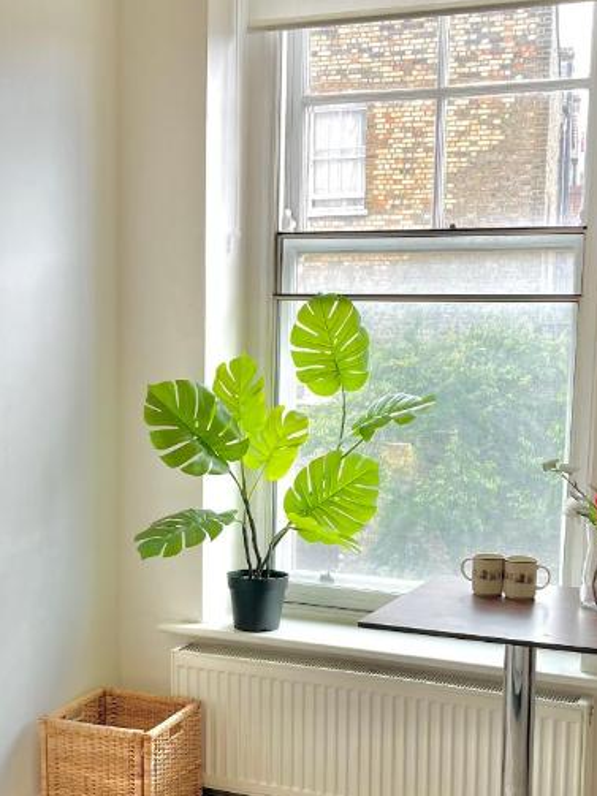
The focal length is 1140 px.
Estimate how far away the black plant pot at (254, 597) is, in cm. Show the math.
Endpoints: (258, 570), (258, 633)
Physical size ~ 20.0 cm
Size in the image = 633 - 570 = 63 px
Distance from the camera = focal length * physical size / size in the image = 1140 * 20.0 / 63 = 361.9 cm
